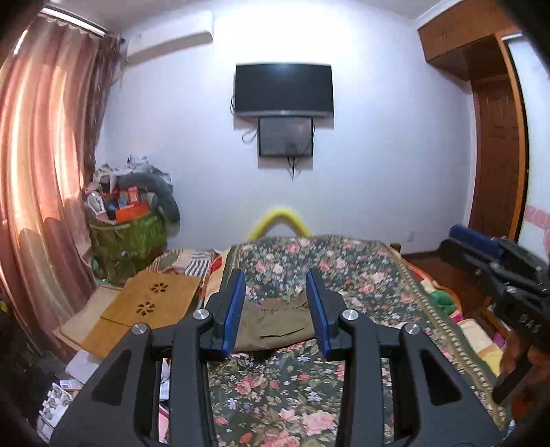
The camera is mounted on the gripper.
Where along the depth axis is the surface at (436, 104), counting from the camera?
1.38 m
Order the pants located at (275, 323) and the surface at (258, 148) by distance to the camera: which is closest?
The pants located at (275, 323)
Depth comparison between the dark television located at (283, 89) and the wooden lap desk located at (151, 305): which is farther?
The dark television
